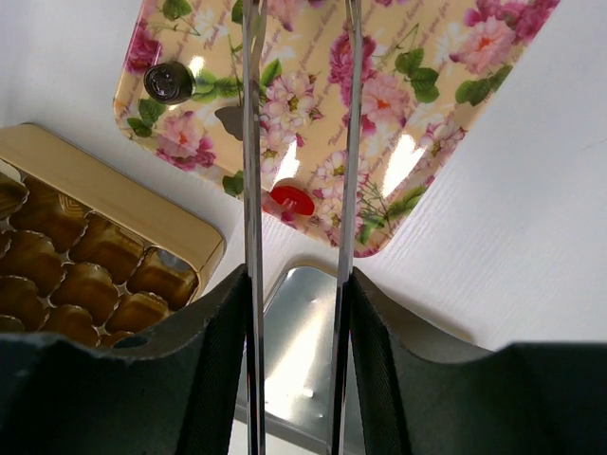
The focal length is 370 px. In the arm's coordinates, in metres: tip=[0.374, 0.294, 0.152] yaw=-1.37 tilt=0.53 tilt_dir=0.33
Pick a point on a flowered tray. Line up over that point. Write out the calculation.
Flowered tray: pixel (439, 56)
Where the gripper would land: (314, 192)
Offset right in the image ~ 0.076 m
Offset up in the image ~ 0.091 m
Image right, in the arm's axes = (cos(yaw), sin(yaw)) = (cos(-1.37), sin(-1.37)) = (0.199, -0.980)
Image up, in the arm's axes = (-sin(yaw), cos(yaw)) = (0.980, 0.199)
Move = offset right * image right + offset up * image up = 0.076 * (0.199, -0.980) + 0.091 * (0.980, 0.199) = (0.104, -0.056) m
New position = tip + move = (0.374, 0.294) + (0.104, -0.056) = (0.478, 0.238) m
Length of the move = sqrt(0.104**2 + (-0.056)**2) = 0.118 m
Already lined up (within 0.02 m)? 0.118 >= 0.02, so no
